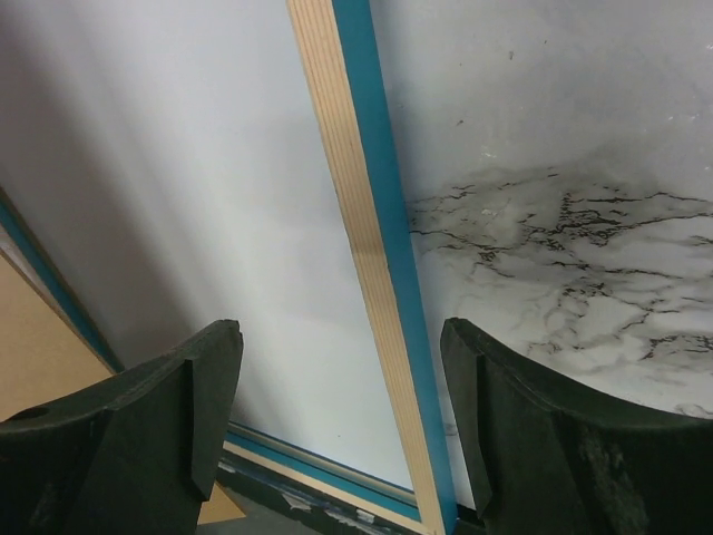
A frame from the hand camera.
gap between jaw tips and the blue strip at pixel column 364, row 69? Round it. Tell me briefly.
It's 8cm.
